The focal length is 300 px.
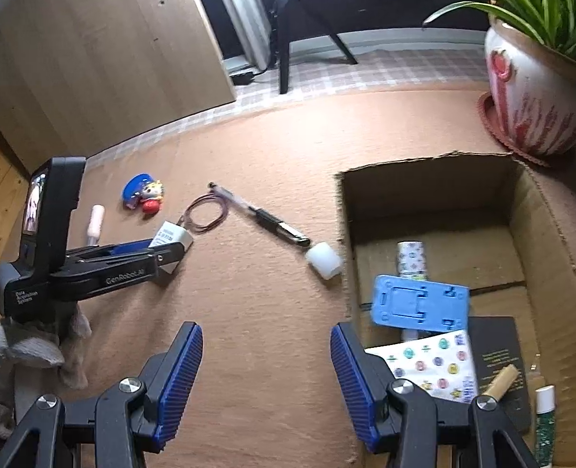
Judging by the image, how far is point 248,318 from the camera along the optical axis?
245 millimetres

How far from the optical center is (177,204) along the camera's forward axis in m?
0.343

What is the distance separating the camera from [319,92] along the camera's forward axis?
411 millimetres

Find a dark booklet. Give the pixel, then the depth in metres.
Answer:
(499, 351), 0.171 metres

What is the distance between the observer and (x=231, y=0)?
14.81 inches

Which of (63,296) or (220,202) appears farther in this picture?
(220,202)

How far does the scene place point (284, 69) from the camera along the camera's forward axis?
0.406 metres

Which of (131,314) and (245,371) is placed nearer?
(245,371)

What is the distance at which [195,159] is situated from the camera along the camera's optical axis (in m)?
0.383

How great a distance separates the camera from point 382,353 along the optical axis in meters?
0.175

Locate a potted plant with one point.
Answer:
[538, 87]

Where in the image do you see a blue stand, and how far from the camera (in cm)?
[420, 308], 19.3 cm

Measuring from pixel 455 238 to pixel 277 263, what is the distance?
162mm

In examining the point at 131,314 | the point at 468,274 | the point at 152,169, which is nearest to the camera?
the point at 468,274

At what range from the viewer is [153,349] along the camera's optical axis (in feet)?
0.810

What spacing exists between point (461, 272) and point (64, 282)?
29.6 cm

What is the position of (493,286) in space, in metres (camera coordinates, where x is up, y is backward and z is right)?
(-0.040, -0.199, 0.171)

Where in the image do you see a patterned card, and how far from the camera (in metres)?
(432, 363), 0.160 metres

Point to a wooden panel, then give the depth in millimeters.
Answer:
(96, 44), 343 millimeters

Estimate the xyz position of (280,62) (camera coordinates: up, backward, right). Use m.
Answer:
(0.264, -0.400, -0.007)

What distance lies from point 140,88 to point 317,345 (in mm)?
478

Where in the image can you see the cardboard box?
(552, 227)

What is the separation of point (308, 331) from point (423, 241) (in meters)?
0.124
